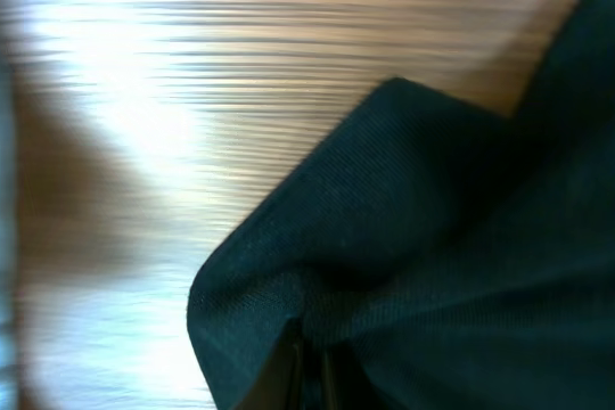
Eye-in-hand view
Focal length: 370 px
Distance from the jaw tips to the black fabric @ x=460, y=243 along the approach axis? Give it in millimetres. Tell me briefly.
Roughly 28 mm.

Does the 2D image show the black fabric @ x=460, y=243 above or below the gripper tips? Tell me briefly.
In the 2D image, the black fabric @ x=460, y=243 is above the gripper tips.

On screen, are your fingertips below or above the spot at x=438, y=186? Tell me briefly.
In the picture, the fingertips are below the spot at x=438, y=186.

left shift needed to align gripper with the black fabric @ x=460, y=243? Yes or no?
No.

